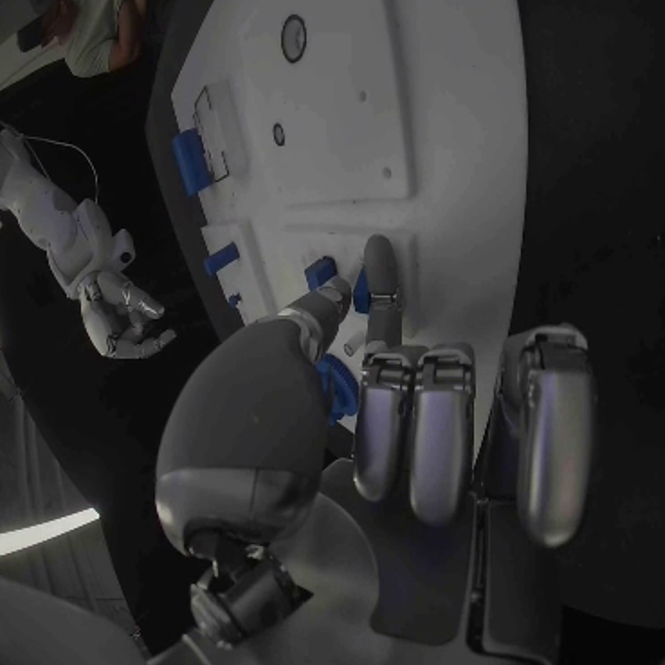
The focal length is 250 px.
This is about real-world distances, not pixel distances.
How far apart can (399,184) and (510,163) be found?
0.163 feet

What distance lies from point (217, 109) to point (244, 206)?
0.279ft

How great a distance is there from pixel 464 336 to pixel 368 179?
8.4cm

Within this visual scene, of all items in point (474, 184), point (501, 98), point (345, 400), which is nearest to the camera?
point (501, 98)

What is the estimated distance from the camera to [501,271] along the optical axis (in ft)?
0.301

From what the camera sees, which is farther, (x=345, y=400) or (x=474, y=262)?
(x=345, y=400)

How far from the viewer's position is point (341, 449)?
39.6 centimetres

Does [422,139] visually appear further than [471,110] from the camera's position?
Yes

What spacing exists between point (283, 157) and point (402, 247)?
9.5cm

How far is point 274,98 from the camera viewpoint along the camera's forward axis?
126mm

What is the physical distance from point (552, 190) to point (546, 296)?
0.129 feet

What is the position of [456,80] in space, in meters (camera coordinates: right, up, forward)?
(0.047, 0.079, 0.067)

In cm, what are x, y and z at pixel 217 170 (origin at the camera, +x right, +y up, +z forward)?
(-11.1, 12.1, 19.8)

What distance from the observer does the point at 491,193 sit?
81 mm

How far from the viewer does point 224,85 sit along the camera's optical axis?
0.156 meters

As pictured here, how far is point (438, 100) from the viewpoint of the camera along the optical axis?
0.076 m

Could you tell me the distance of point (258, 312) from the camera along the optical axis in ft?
0.988

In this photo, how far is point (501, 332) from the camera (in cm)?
10.4

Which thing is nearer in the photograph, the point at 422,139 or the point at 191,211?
the point at 422,139

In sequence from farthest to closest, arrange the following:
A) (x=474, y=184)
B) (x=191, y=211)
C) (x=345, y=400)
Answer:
(x=191, y=211) → (x=345, y=400) → (x=474, y=184)

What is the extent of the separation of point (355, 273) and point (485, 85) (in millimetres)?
108

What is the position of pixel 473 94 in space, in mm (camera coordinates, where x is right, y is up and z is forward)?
(53, 73, 66)

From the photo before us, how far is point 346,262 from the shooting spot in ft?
0.498
